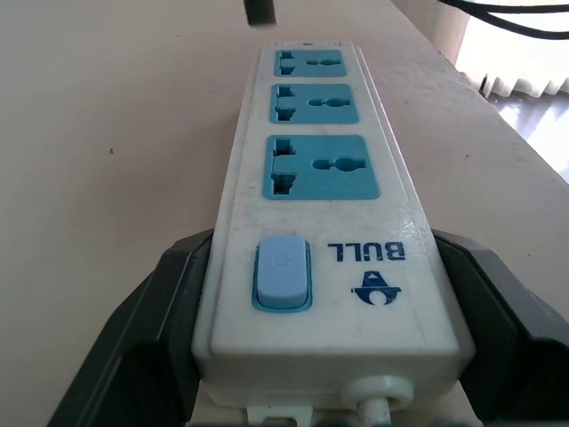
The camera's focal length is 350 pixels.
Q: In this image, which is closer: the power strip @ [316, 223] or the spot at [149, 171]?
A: the power strip @ [316, 223]
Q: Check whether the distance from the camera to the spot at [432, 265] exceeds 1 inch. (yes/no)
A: yes
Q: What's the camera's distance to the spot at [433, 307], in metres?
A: 0.07 metres
